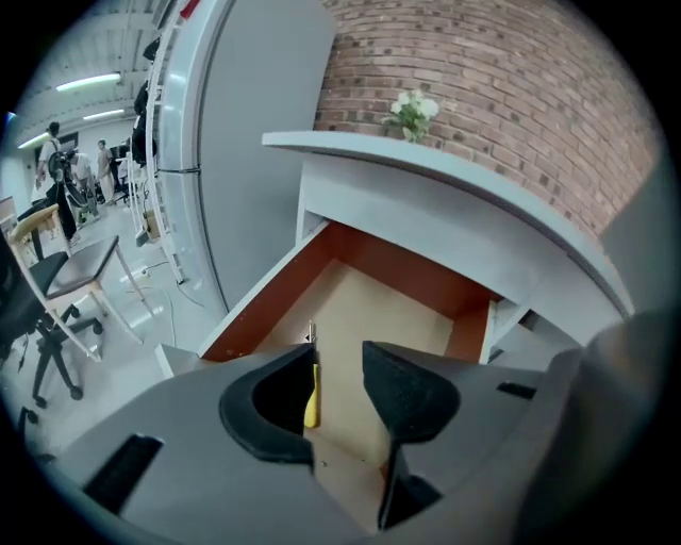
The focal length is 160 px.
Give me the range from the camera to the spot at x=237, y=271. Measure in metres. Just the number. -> 0.594
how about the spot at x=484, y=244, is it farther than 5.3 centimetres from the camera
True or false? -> true
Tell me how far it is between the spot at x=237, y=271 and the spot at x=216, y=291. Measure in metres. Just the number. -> 0.114
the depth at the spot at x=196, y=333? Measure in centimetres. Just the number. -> 58.9
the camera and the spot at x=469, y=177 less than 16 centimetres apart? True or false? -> true
